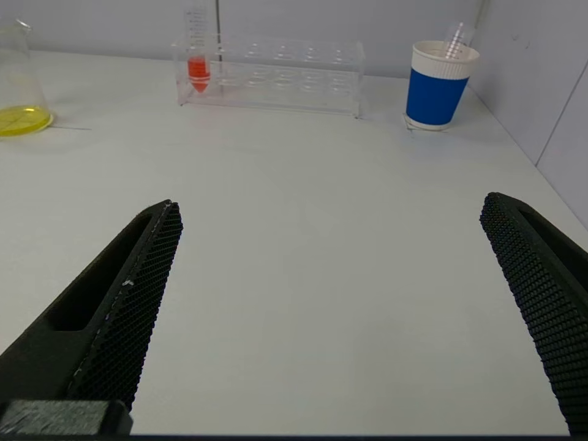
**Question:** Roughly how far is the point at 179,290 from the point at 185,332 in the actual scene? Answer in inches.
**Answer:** Estimated: 1.4 inches.

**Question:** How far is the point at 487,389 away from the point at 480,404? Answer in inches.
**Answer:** Just about 0.5 inches.

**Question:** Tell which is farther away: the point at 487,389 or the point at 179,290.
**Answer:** Farther: the point at 179,290

